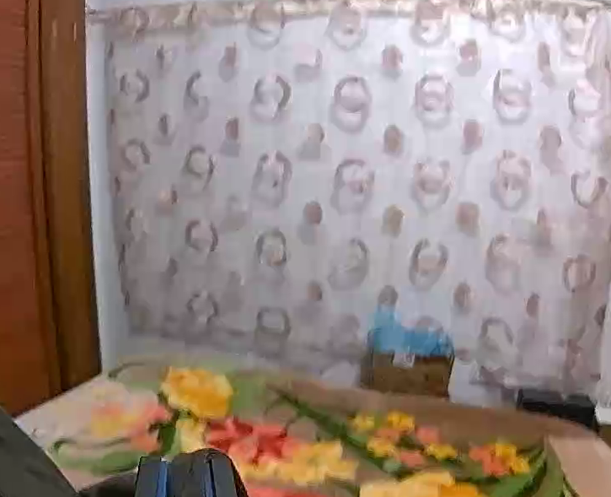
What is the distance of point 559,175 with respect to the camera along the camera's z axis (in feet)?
6.031

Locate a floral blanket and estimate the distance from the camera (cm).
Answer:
(399,484), 102.5 cm

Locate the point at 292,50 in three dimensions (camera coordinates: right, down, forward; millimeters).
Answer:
(-17, -783, 2013)

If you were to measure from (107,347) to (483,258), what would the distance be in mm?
1712

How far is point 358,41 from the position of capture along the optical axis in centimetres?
195.3

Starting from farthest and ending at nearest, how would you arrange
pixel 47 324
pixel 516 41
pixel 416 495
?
pixel 516 41 → pixel 47 324 → pixel 416 495

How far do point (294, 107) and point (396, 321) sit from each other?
908 mm

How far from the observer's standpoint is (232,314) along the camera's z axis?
222.0 cm

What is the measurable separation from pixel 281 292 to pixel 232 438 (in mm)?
1051

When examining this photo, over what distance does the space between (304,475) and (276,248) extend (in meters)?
1.207

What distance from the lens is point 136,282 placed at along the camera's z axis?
7.537 ft

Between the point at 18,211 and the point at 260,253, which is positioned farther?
the point at 260,253

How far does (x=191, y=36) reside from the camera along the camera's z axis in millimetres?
2084

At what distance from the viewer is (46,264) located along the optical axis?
1.244 meters

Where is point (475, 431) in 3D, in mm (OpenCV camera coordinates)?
(459, 444, 1281)

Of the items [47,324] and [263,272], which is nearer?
[47,324]

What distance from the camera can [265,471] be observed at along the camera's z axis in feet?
3.387

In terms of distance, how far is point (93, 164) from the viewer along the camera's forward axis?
2.197 meters
